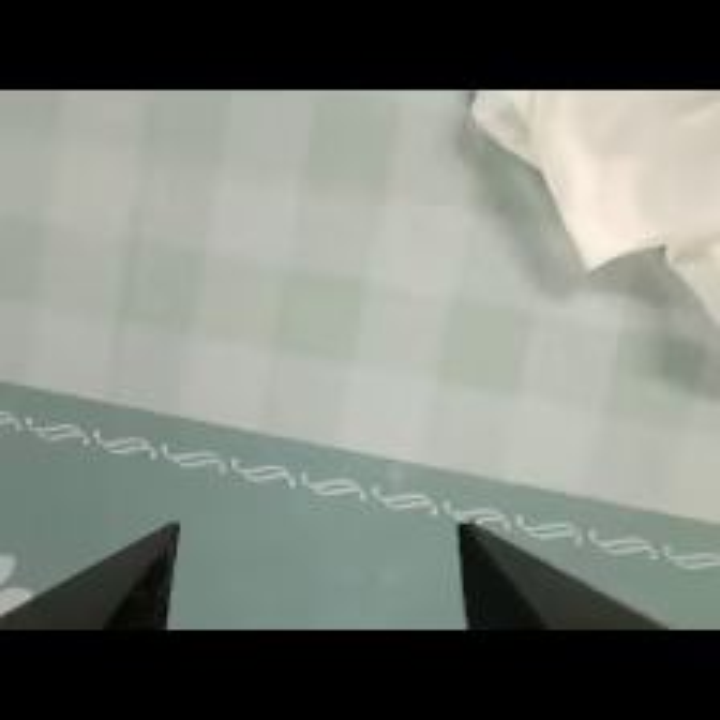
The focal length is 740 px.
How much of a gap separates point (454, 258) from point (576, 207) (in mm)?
60

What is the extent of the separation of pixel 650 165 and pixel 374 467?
0.621 feet

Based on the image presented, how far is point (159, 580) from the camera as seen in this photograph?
17.4cm

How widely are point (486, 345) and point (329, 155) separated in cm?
11.7

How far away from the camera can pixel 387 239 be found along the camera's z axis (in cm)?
34.9

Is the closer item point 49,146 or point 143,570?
point 143,570

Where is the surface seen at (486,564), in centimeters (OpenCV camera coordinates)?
(4.1, 3.8, 17.2)

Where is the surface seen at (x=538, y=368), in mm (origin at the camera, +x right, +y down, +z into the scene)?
(108, -16, 351)

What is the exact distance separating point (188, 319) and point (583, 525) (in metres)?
0.22

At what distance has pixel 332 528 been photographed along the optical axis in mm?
367

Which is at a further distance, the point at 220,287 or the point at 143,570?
the point at 220,287

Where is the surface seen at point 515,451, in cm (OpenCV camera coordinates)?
(9.8, 2.4, 35.6)

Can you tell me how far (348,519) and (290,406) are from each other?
63mm

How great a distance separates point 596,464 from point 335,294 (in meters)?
0.15

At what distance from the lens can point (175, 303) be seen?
1.181ft

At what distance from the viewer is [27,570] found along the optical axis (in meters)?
0.38

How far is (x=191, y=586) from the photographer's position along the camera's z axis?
0.38m

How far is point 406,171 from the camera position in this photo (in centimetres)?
34.6

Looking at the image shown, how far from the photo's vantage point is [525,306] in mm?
348

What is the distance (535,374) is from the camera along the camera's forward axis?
0.35 metres

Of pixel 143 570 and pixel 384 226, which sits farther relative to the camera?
pixel 384 226
